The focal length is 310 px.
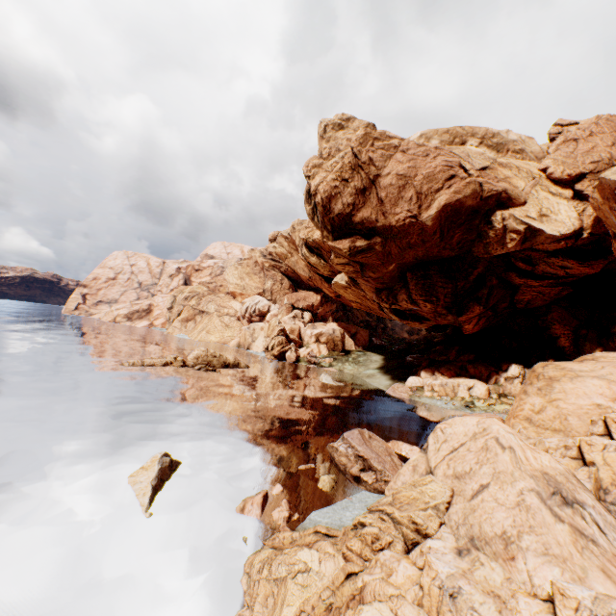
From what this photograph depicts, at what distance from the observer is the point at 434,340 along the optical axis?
2625 inches

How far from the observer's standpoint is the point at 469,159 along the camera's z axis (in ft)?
124

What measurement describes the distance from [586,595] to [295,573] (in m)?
5.80

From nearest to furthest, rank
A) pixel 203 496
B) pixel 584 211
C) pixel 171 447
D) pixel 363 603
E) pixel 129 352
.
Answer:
1. pixel 363 603
2. pixel 203 496
3. pixel 171 447
4. pixel 584 211
5. pixel 129 352

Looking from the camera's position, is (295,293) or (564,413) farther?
(295,293)

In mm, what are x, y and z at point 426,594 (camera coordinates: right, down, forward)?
(2420, 5829, 6270)

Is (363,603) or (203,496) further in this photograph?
(203,496)

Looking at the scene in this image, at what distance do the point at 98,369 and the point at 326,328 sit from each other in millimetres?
45042

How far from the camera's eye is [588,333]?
134 ft

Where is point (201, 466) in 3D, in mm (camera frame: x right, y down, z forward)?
(-5482, 8161, 15875)

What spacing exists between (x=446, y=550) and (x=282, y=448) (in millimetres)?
13912

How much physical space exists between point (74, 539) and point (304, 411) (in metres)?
20.0

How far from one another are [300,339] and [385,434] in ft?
148

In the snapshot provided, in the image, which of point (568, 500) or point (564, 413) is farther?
point (564, 413)

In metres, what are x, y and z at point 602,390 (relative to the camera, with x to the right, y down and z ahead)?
(9.17, 2.57, 9.61)

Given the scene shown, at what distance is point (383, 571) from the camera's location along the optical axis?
708cm

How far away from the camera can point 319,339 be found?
67.6 meters

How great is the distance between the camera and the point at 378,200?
1411 inches

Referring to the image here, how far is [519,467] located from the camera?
724 centimetres

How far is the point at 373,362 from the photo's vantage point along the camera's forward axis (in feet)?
206

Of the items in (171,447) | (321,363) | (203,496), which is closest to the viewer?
(203,496)

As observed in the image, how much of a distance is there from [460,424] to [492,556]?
3.19m

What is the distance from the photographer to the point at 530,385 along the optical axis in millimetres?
11188
